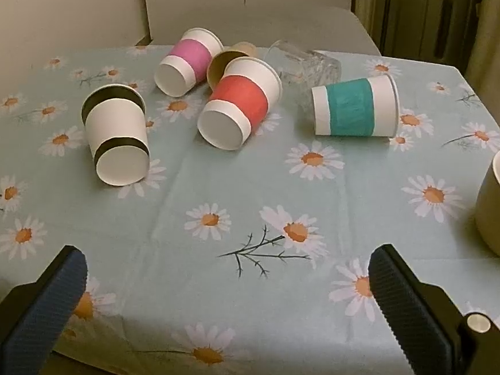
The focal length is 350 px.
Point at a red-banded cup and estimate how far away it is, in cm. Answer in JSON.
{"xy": [246, 92], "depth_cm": 36.5}
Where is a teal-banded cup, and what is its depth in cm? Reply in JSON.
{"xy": [361, 107], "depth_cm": 34.4}
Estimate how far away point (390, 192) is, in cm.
31.2
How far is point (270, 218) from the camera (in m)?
0.300
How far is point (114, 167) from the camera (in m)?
0.323
